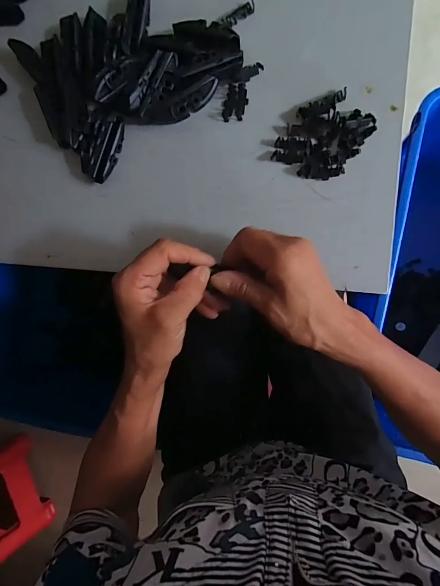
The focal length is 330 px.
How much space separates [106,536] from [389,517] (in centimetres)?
23.9

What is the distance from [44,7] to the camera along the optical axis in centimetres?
37.1

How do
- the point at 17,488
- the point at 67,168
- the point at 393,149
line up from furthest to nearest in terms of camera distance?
1. the point at 17,488
2. the point at 67,168
3. the point at 393,149

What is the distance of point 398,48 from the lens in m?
0.305

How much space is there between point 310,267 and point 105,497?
0.303 m

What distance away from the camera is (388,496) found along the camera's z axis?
12.23 inches

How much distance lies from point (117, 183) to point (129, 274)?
0.157m

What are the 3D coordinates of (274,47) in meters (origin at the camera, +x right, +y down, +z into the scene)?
(0.055, -0.248, 0.325)

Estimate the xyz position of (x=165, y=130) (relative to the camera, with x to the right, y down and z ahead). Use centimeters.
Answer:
(-5.8, -17.2, 34.2)

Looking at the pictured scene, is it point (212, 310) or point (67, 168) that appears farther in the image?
point (67, 168)

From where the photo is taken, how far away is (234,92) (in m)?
0.329

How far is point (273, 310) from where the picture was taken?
0.248 metres

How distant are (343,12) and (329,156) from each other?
0.143 meters

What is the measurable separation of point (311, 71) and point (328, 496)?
394mm

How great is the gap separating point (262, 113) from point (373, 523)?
0.369 m

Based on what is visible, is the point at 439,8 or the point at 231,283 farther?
the point at 439,8

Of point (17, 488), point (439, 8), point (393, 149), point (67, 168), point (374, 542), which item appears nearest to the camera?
point (374, 542)

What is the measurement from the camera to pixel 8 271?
932mm

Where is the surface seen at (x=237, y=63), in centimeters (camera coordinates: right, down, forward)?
(1.7, -23.4, 32.8)

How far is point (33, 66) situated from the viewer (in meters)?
0.361

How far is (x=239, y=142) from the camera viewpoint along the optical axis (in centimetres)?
33.3

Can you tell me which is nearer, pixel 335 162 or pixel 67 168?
pixel 335 162

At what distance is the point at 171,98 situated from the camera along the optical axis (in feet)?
1.072
